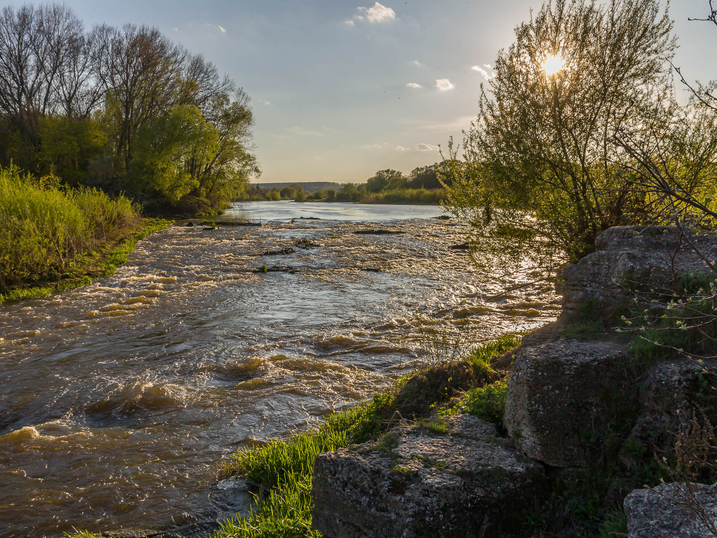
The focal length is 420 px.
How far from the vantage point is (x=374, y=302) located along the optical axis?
11145 mm

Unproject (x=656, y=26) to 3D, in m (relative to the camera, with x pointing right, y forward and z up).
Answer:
(5.57, 8.03, 4.54)

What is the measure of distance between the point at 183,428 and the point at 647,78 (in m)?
10.1

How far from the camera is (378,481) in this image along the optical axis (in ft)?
8.90

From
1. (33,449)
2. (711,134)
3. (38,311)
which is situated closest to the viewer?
(33,449)

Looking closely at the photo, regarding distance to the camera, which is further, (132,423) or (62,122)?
(62,122)

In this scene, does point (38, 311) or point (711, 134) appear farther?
point (38, 311)

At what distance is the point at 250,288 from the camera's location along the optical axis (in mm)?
12974

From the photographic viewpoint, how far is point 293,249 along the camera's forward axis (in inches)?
828

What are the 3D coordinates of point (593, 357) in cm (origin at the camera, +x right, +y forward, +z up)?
(167, 302, -63)

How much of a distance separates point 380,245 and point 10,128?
38.0 meters

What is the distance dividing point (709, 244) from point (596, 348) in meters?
2.09

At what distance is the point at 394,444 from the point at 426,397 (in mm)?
1615

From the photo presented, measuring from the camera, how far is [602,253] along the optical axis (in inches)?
179

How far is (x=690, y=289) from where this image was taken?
3.60 m

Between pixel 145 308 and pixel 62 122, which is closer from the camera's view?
pixel 145 308

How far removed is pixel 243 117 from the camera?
45367 mm

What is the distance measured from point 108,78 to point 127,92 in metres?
2.44

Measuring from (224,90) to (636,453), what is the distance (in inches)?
2049

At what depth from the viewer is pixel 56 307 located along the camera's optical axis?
9.87 meters

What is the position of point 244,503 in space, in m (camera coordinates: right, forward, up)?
(-1.04, 3.71, -2.12)

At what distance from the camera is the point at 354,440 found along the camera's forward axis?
4.24 meters

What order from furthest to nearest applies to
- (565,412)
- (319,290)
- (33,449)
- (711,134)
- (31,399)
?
(319,290) > (711,134) > (31,399) > (33,449) > (565,412)
